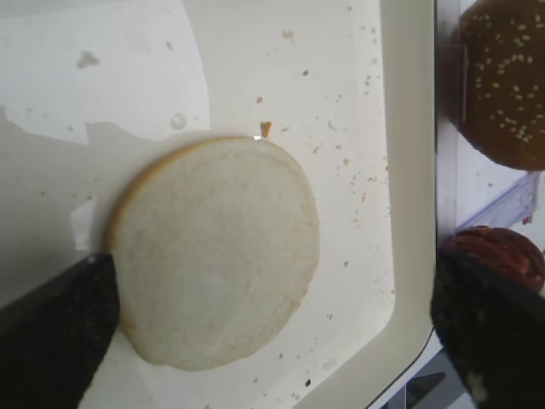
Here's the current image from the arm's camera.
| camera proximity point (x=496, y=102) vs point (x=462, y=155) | Point (x=496, y=102) |
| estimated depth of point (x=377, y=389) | 10 inches |
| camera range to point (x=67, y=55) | 5 inches |
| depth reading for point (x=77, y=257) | 6 inches |
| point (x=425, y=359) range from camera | 13 inches |
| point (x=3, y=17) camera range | 4 inches |
